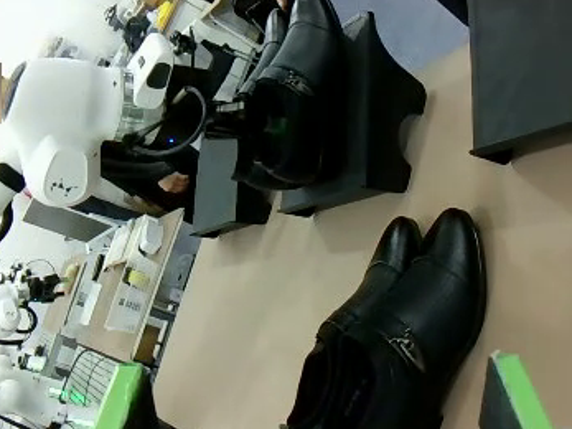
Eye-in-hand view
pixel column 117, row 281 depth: 231.5 centimetres
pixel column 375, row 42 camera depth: 74.1 centimetres
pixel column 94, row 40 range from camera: 566.2 centimetres
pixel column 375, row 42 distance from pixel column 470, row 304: 37.4 centimetres
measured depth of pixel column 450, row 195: 65.1 centimetres
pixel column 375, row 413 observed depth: 49.2 centimetres
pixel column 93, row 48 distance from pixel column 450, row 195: 564.7 centimetres
